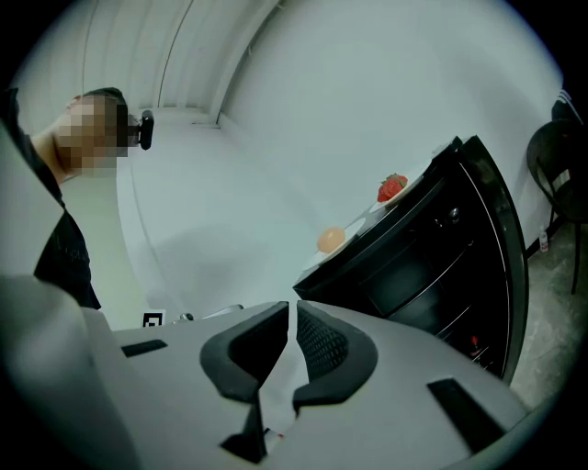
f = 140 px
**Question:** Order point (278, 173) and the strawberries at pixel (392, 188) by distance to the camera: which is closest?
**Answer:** Going with the strawberries at pixel (392, 188).

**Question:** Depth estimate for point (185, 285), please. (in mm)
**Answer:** 450 millimeters or so.

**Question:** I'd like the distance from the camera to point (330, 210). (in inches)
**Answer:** Estimated at 38.8 inches.

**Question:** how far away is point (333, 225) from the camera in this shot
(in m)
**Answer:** Approximately 1.020 meters.

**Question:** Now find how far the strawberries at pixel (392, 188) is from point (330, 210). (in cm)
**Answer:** ~79.0 centimeters

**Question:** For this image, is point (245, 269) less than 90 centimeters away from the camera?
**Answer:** yes

